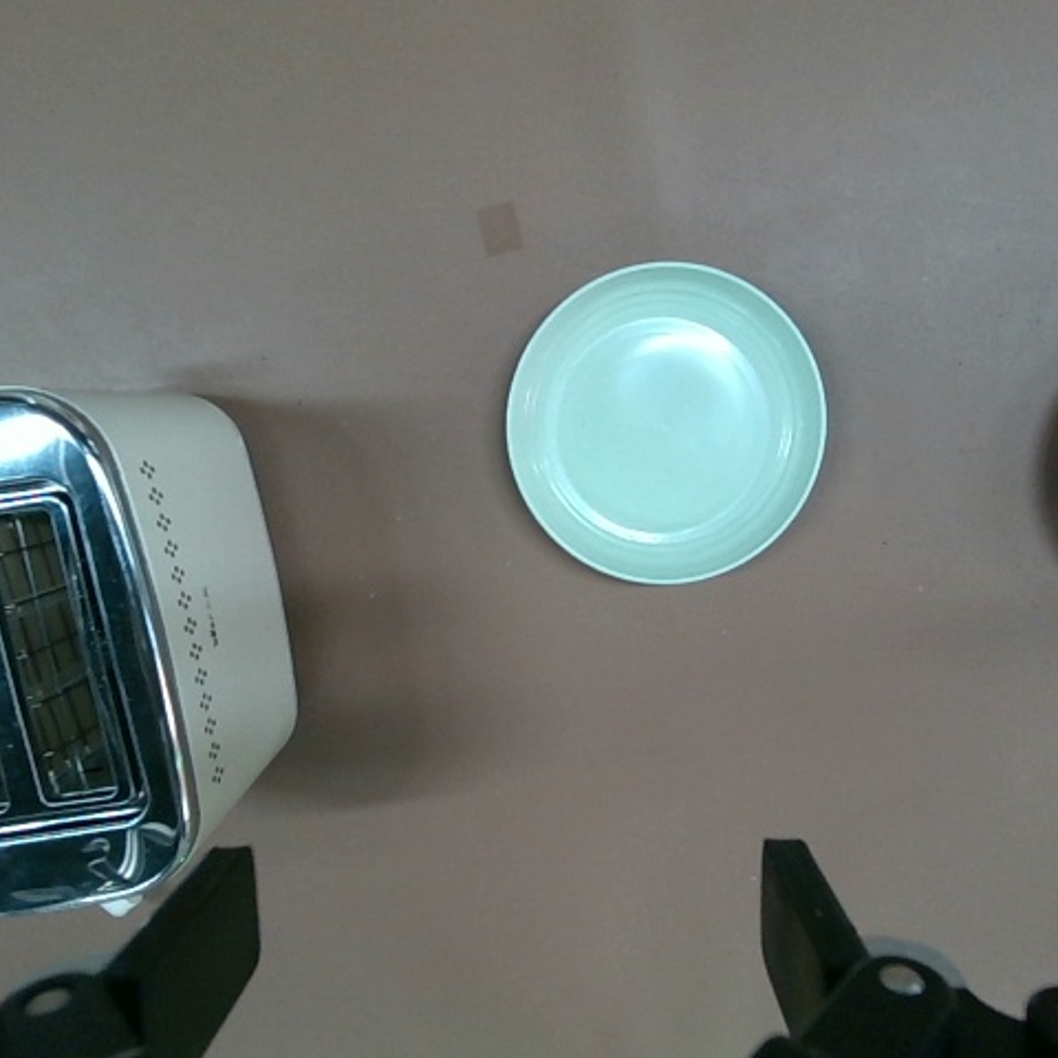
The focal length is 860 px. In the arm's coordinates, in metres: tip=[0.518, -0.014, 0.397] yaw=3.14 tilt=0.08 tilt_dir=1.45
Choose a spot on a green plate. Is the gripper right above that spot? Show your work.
Green plate: at (666, 402)
Spot straight below the gripper: (558, 535)
Error right in the image ~ 0.071 m
Error up in the image ~ 0.082 m
Image right, in the arm's axes = (cos(yaw), sin(yaw)) = (cos(3.14), sin(3.14)) = (-1.000, 0.002)
Image up, in the arm's axes = (-sin(yaw), cos(yaw)) = (-0.002, -1.000)
Move = error right * image right + error up * image up = 0.071 * (-1.000, 0.002) + 0.082 * (-0.002, -1.000) = (-0.071, -0.082) m
New position = tip + move = (0.518, -0.014) + (-0.071, -0.082) = (0.447, -0.096) m
Length of the move = sqrt((-0.071)**2 + (-0.082)**2) = 0.108 m
Lined up (within 0.02 m)? 0.108 >= 0.02, so no
